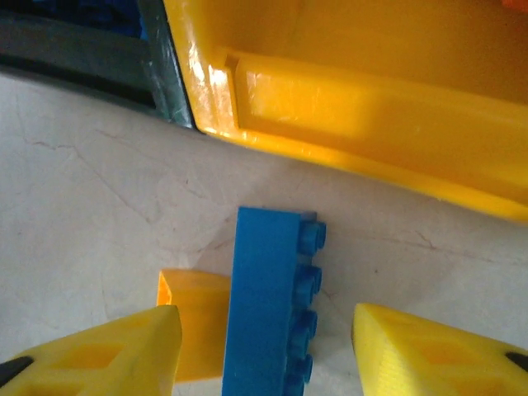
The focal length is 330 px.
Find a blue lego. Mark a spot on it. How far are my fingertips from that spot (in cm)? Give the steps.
Where the fingertips would meet: at (265, 321), depth ≈ 9.3 cm
Blue lego: at (275, 280), depth ≈ 9.4 cm
Ahead = object depth - fingertip depth = 9.4 - 9.3 = 0.1 cm
Right of the fingertips ≈ 0.3 cm
Down from the fingertips ≈ -1.1 cm
Distance = sqrt(ahead^2 + right^2 + down^2) = sqrt(0.1^2 + 0.3^2 + (-1.1)^2) = 1.1 cm
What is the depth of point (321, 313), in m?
0.12
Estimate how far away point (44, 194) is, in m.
0.17
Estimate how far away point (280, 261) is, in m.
0.09
